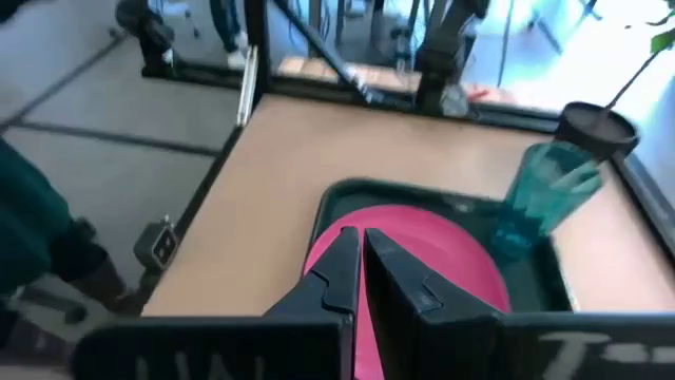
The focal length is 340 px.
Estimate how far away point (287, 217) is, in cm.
54.8
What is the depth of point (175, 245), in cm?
48.8
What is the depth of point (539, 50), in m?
3.369
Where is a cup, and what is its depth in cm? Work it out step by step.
Pixel: (571, 188)
Opposite edges: (494, 232), (583, 150)
Size in the image = √((583 - 494)² + (232 - 150)²) = 121 px
Real size ≈ 16.0 cm
Depth = focal length · real size / size in the image = 340 · 16.0 / 121 = 45.0 cm
